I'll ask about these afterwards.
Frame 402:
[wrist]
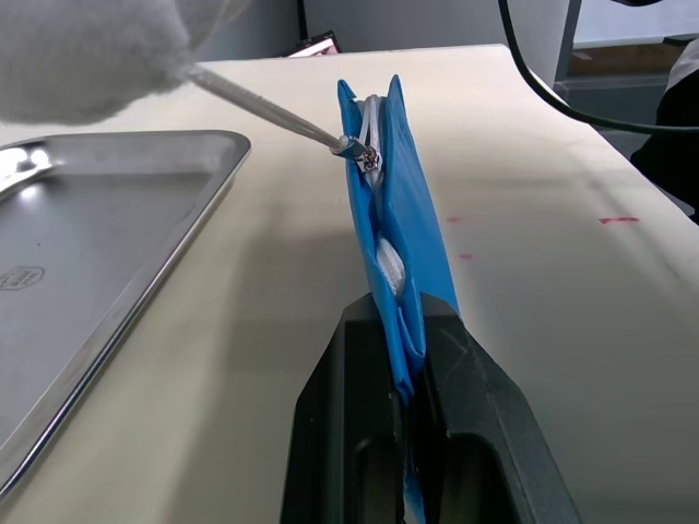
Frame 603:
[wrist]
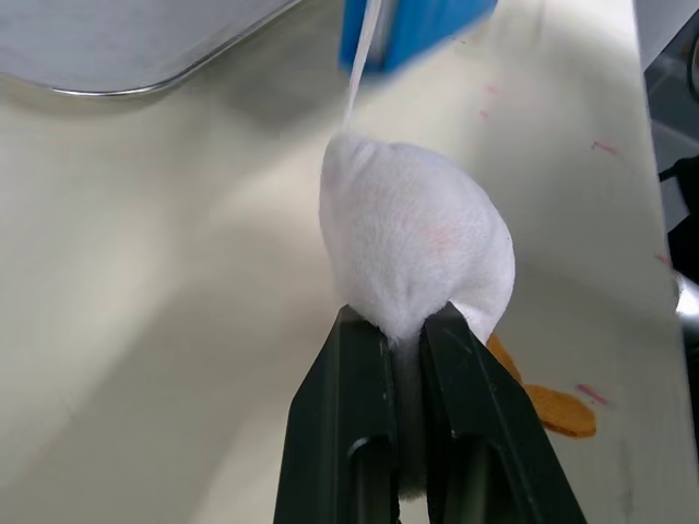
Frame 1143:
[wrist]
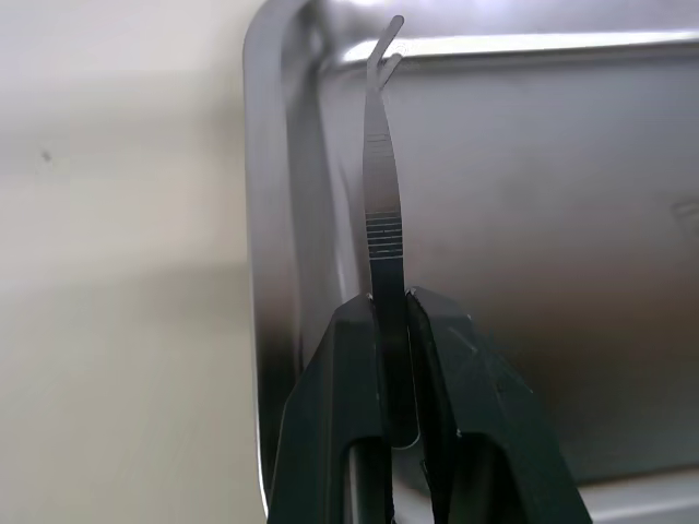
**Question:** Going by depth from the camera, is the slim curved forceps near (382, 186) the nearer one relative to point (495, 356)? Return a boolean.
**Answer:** False

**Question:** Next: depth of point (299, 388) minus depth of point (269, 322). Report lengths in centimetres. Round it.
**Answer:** -3 cm.

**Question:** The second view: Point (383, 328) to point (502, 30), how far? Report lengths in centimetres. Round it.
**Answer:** 38 cm.

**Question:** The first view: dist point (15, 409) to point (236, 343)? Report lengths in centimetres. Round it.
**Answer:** 8 cm.

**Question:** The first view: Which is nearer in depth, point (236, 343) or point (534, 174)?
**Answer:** Point (236, 343).

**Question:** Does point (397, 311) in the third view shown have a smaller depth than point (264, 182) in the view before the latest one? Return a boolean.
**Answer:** True

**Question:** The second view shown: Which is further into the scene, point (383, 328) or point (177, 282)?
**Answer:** Point (177, 282).

